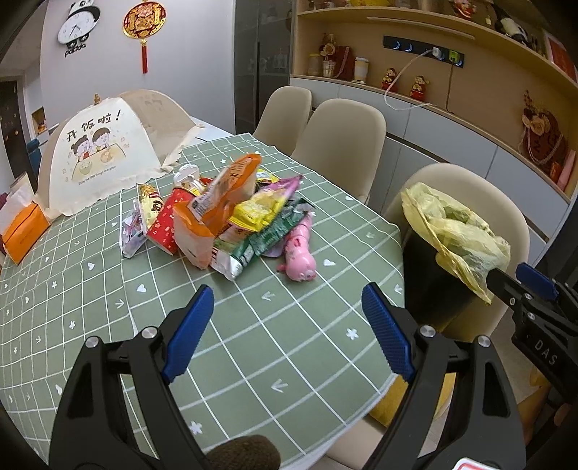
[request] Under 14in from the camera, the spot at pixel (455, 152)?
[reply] no
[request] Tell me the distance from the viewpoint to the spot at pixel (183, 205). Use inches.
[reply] ~8.2in
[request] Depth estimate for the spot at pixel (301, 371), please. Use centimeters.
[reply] ~19.3cm
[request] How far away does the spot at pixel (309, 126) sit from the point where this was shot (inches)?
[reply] ~39.1in
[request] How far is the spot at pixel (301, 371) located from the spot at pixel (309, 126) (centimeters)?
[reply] ~103.7cm
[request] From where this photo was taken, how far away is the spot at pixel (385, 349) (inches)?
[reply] ~3.1in
